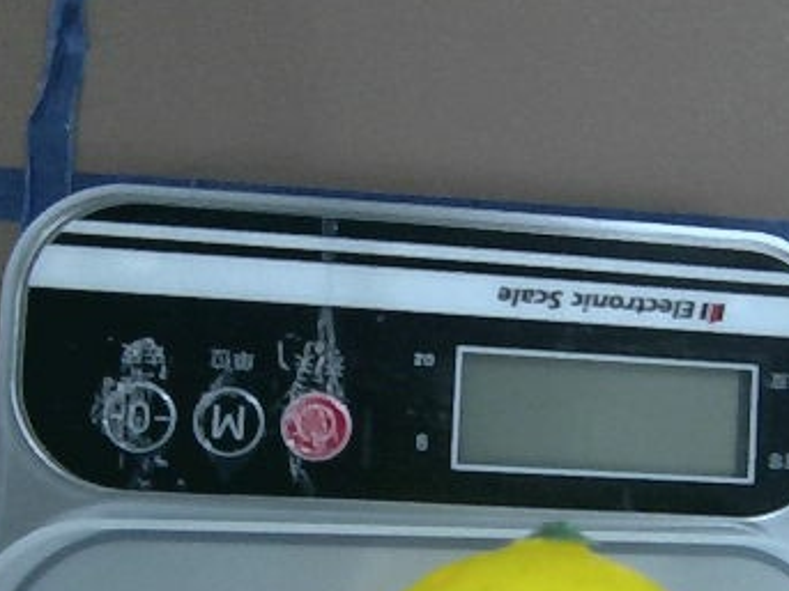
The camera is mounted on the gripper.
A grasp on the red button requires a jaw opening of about 11 millimeters.
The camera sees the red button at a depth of 178 millimeters.
